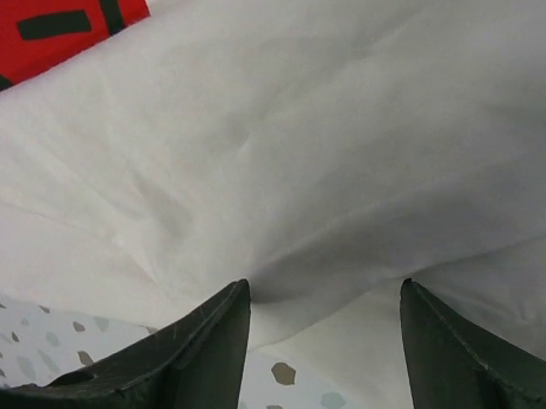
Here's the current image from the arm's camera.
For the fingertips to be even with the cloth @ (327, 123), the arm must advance three centimetres.
